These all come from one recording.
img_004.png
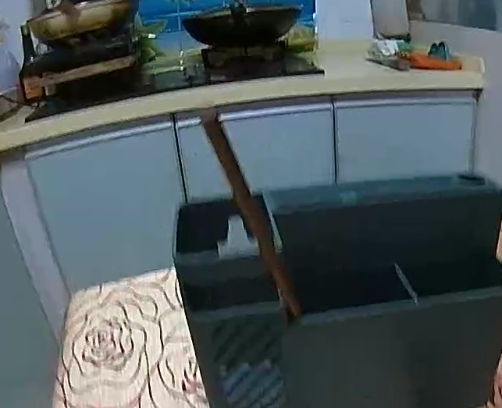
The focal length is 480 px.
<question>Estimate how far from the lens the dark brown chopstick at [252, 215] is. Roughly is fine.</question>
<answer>8 in, roughly.</answer>
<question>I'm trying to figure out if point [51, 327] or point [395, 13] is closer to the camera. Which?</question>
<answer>Point [51, 327] is closest.</answer>
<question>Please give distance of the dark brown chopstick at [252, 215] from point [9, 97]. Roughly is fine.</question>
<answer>~53 in</answer>
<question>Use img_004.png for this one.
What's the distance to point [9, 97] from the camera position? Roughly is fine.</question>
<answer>Depth: 51 in.</answer>
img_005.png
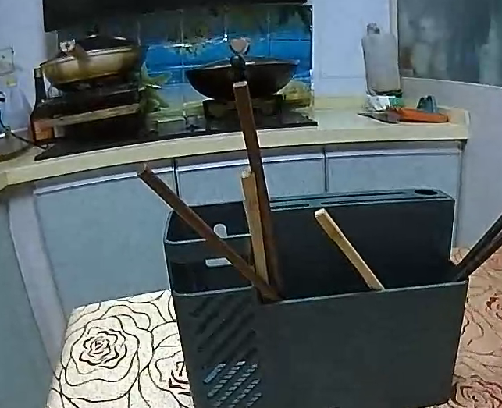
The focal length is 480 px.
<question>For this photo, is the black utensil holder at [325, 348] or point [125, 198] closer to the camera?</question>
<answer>The black utensil holder at [325, 348] is nearer.</answer>
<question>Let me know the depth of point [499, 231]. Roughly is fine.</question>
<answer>That's 12 in.</answer>
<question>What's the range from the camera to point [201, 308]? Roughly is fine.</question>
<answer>The camera is 12 in from point [201, 308].</answer>
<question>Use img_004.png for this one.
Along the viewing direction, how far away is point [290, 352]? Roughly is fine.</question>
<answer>Roughly 11 in.</answer>
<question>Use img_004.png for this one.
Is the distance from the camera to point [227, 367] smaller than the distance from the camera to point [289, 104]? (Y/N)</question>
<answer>Y</answer>
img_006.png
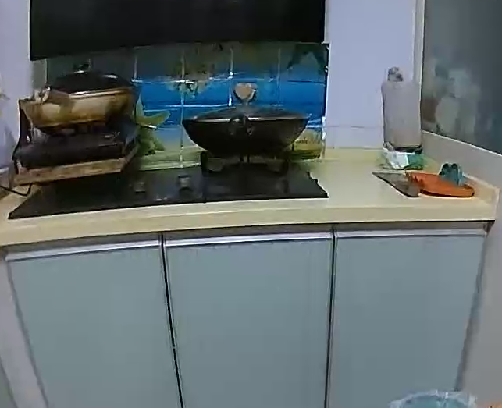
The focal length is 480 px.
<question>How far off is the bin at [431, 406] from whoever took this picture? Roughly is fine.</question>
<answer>About 44 in.</answer>
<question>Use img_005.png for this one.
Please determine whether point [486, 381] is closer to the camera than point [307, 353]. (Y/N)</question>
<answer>N</answer>
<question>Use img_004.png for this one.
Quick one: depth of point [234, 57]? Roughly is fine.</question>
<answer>It's 53 in away.</answer>
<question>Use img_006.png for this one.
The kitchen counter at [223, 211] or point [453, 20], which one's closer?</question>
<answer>the kitchen counter at [223, 211]</answer>
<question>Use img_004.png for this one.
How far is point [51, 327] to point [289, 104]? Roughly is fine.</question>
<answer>Looks like 34 in.</answer>
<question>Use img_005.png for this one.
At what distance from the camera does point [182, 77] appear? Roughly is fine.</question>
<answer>Close to 64 in.</answer>
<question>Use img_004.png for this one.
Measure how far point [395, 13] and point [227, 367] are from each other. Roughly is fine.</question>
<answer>Best guess: 58 in.</answer>
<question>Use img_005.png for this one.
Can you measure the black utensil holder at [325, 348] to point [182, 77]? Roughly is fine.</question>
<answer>I get 57 in.</answer>
